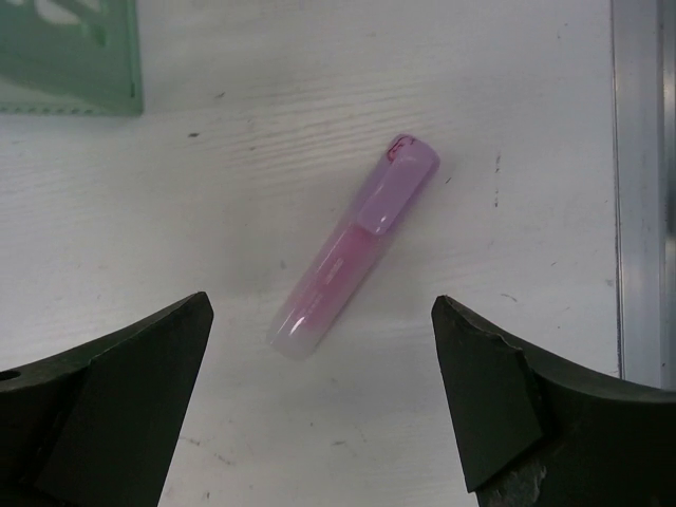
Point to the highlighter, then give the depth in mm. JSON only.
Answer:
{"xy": [354, 248], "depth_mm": 192}

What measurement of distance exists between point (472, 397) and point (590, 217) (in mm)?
133

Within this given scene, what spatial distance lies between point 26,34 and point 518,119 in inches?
7.29

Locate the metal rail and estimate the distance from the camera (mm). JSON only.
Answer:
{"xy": [638, 190], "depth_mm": 197}

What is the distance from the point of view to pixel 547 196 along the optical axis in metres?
0.193

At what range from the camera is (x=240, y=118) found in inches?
7.45

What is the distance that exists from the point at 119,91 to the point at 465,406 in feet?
0.576

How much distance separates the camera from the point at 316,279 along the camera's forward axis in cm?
20.0

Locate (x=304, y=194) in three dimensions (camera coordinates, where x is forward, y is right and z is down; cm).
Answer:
(19.6, -1.6, -3.1)

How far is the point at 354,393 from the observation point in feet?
0.711

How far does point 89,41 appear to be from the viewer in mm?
149

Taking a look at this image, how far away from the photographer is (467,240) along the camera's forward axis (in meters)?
0.198

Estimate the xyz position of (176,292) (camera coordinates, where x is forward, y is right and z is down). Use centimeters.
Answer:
(20.7, -8.1, 1.6)

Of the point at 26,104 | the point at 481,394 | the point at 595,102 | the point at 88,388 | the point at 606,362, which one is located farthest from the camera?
the point at 606,362

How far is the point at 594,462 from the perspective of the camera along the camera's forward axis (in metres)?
0.061

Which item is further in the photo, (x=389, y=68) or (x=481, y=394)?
(x=389, y=68)

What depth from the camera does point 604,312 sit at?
20.5cm

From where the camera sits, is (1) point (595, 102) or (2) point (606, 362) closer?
(1) point (595, 102)

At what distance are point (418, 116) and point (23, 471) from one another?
17.9 centimetres
